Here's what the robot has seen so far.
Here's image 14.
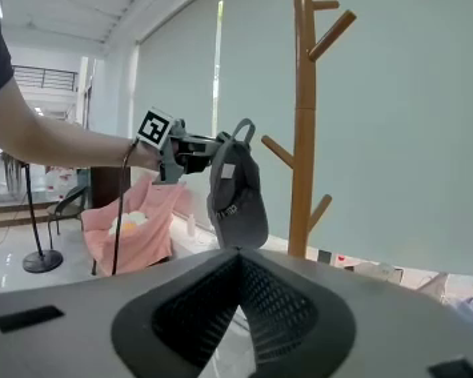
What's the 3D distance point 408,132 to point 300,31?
~793 millimeters
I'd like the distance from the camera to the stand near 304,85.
~274 millimeters
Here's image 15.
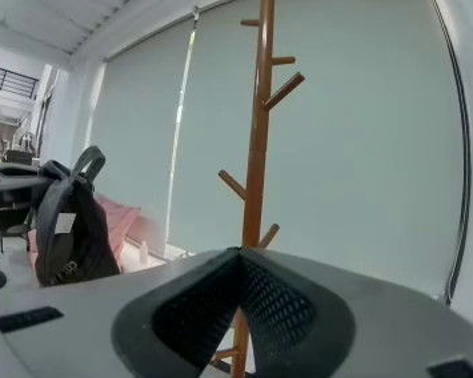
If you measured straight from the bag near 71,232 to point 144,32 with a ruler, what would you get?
~2444 millimeters
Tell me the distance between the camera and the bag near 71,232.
~245 millimeters
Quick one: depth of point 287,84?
~315 millimeters
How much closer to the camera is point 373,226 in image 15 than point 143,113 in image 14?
1405 millimeters
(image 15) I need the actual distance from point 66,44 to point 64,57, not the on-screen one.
~328 millimeters
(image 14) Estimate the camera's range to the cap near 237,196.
~447 millimeters
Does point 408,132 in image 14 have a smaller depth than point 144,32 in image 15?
Yes
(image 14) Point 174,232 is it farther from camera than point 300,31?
Yes
